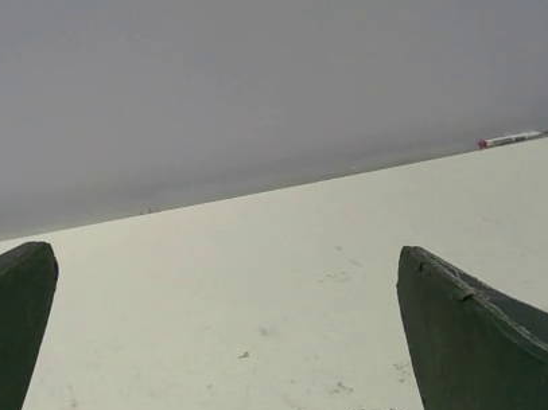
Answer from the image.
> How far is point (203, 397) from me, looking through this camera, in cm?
It's 52.0 cm away.
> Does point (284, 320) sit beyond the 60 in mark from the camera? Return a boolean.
false
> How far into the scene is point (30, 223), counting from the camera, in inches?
Point (30, 223) sits about 30.2 in away.
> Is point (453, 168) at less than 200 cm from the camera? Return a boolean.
true
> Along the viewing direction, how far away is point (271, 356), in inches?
It's about 22.1 in away.
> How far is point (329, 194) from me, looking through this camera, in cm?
About 82.9 cm.
